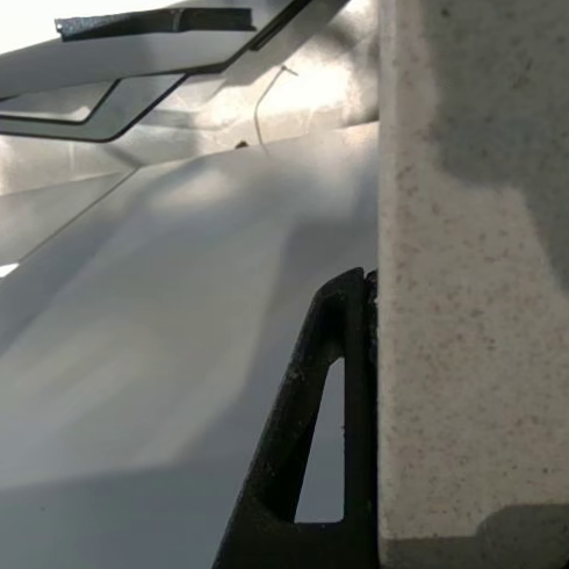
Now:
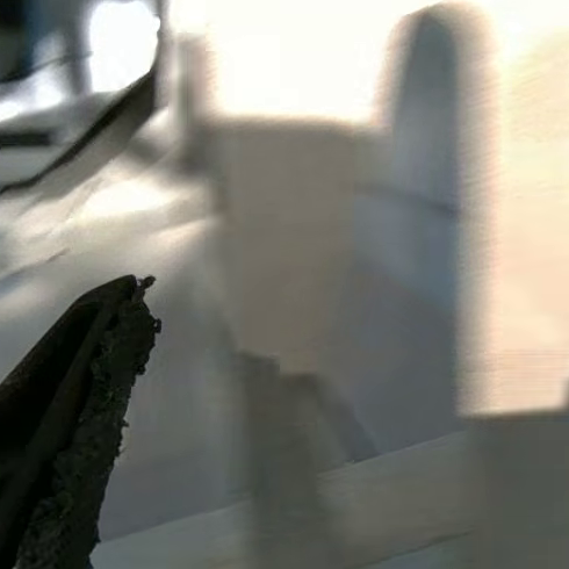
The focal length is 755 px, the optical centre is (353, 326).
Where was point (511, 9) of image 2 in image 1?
out of view
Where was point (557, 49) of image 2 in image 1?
out of view
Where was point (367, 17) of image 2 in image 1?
out of view
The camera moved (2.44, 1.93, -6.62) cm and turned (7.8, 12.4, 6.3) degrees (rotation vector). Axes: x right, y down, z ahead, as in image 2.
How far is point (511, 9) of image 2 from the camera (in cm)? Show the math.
In image 1: out of view, so can't triangulate
Depth ≈ 13.8 cm
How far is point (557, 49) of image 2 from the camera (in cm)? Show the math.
In image 1: out of view, so can't triangulate
Depth ≈ 14.2 cm
